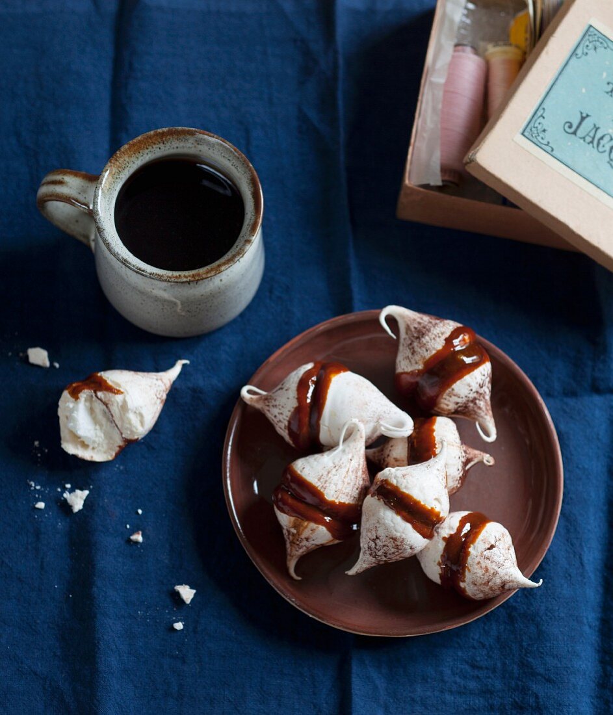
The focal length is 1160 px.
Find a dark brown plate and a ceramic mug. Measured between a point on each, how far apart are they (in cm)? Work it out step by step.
Dark brown plate: pixel (483, 491), depth ≈ 61.7 cm
Ceramic mug: pixel (140, 277), depth ≈ 57.0 cm
Offset in the image plane ≈ 20.7 cm
Depth offset = 61.7 − 57.0 = 4.7 cm
Total distance = √(offset in the image plane² + depth offset²) = √(20.7² + 4.7²) = 21.2 cm
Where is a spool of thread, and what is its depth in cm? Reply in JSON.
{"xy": [461, 111], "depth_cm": 65.0}
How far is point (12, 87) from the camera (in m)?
0.670
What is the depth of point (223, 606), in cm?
61.5
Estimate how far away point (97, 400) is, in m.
0.603
